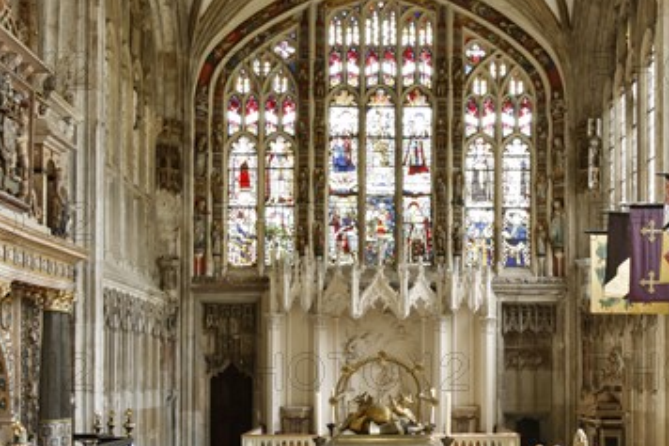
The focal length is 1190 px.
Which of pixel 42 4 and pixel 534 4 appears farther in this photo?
pixel 534 4

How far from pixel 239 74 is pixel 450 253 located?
19.9 feet

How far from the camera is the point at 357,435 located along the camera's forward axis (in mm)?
12167

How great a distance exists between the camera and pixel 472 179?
2597 centimetres

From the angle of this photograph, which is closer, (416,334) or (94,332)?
(94,332)

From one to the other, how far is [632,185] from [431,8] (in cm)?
700

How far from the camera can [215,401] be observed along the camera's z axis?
2597 cm

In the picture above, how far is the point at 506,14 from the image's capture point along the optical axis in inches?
1021

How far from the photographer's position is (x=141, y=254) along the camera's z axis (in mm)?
23233

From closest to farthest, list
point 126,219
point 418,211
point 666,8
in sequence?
point 666,8 < point 126,219 < point 418,211

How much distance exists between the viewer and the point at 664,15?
656 inches

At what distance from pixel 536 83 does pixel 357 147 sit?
4146 mm

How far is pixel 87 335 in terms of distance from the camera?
56.7 ft

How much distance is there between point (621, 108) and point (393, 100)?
5.39 meters

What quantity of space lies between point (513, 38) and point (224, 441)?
1079cm

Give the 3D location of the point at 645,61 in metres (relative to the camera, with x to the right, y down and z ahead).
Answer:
(5.38, -2.80, 20.57)

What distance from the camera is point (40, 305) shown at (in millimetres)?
15135

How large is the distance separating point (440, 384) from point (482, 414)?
1015 millimetres

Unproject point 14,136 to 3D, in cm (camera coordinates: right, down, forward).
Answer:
(-354, -95, 1348)

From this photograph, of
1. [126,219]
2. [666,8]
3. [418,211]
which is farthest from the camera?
[418,211]

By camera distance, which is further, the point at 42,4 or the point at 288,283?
the point at 288,283

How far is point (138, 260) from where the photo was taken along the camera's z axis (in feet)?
74.8

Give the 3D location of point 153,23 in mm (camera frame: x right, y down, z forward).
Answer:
(-3629, -3991, 24389)
